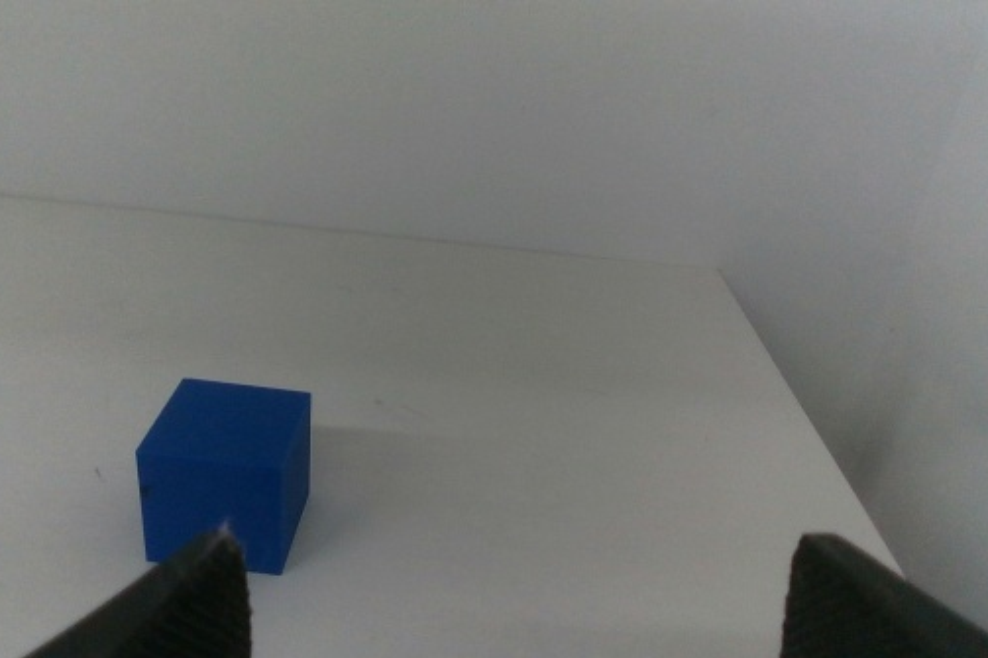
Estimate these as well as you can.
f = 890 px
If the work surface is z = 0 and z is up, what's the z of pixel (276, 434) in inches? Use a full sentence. Measured up from the work surface, pixel (276, 434) is at 2.0 in.
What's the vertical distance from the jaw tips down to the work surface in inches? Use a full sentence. The tool tip's height over the work surface is 6.4 in.
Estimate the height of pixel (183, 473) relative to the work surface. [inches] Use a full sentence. Relative to the work surface, the height of pixel (183, 473) is 1.7 in.
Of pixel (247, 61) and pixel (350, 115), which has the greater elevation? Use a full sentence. Of pixel (247, 61) and pixel (350, 115), pixel (247, 61) is higher.
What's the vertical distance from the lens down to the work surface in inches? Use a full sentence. The camera is 9.6 in above the work surface.
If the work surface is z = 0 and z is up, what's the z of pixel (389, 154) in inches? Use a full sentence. Relative to the work surface, the height of pixel (389, 154) is 2.4 in.
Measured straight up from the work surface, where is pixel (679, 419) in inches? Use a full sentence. Pixel (679, 419) is 0.0 in above the work surface.
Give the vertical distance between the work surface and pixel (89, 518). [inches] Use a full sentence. Measured up from the work surface, pixel (89, 518) is at 0.0 in.
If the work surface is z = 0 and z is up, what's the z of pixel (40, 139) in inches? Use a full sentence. Measured up from the work surface, pixel (40, 139) is at 1.6 in.
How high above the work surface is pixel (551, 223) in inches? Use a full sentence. Measured up from the work surface, pixel (551, 223) is at 1.0 in.
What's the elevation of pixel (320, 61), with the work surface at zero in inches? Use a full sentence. Relative to the work surface, the height of pixel (320, 61) is 4.7 in.
